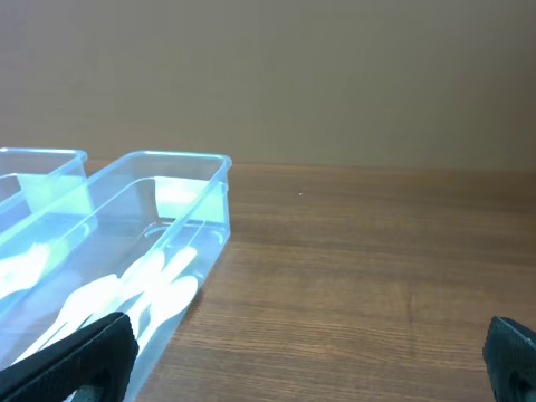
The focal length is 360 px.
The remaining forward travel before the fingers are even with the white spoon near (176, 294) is 209 millimeters.
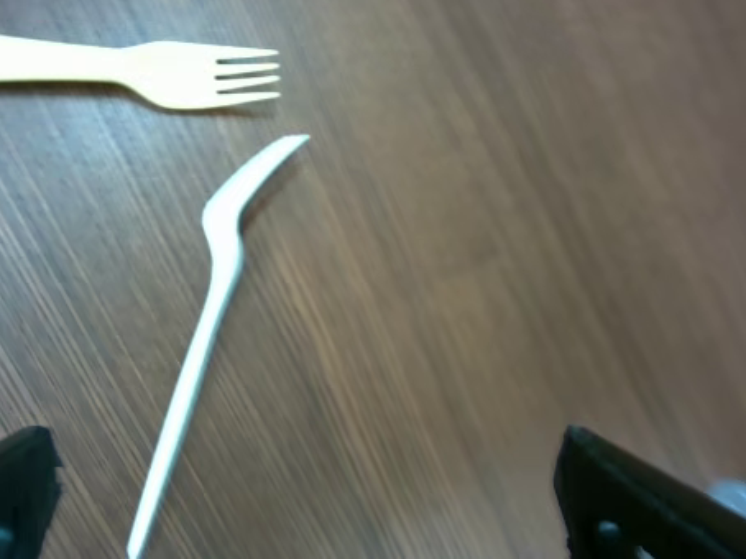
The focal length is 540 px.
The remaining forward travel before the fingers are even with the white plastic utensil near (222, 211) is 126 millimeters.
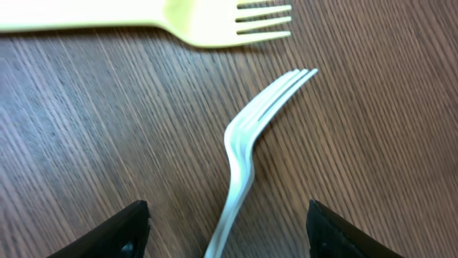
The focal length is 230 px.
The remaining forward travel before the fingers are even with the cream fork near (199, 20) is 52 millimeters.
